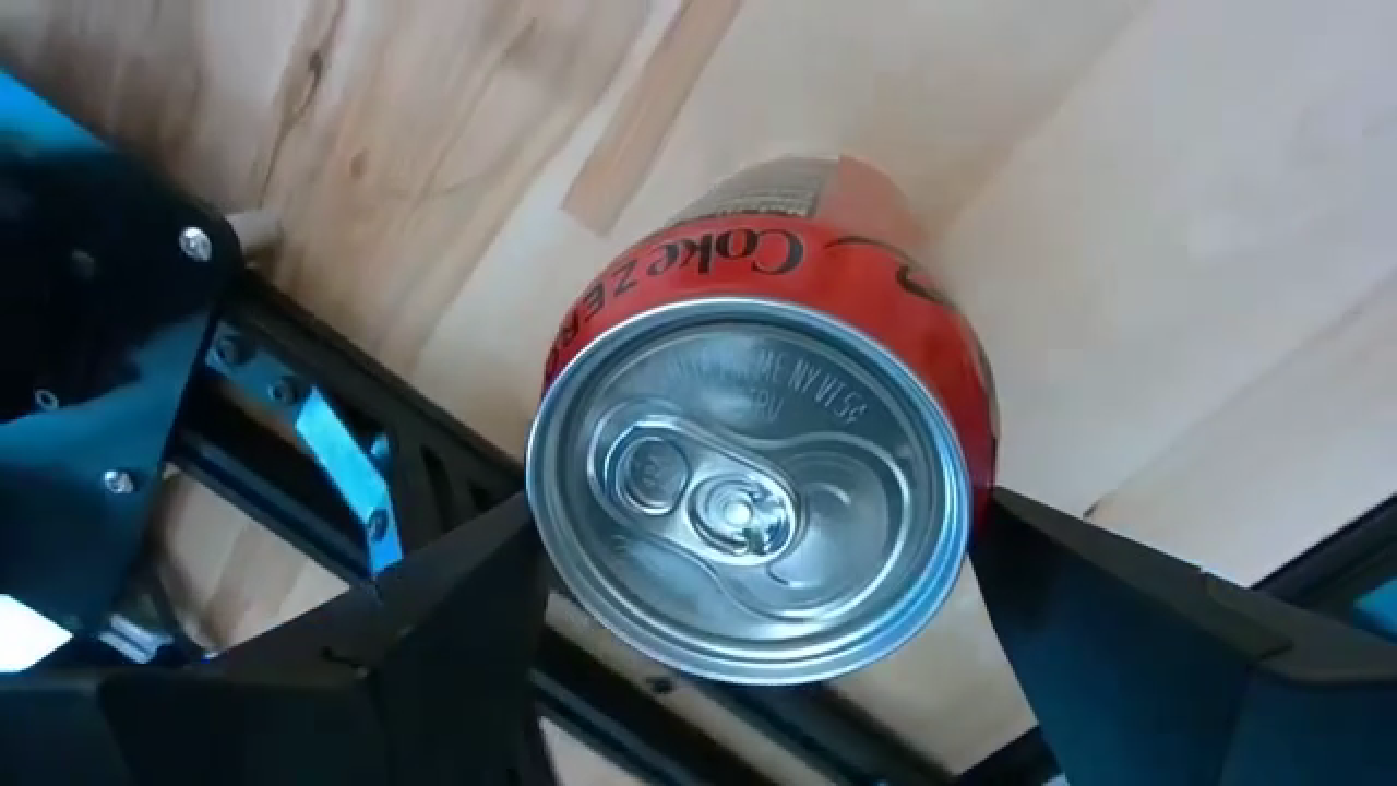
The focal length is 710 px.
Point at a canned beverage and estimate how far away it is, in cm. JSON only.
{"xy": [765, 435], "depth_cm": 8.3}
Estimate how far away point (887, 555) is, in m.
0.086
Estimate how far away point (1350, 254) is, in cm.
16.5
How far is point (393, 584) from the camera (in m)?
0.074
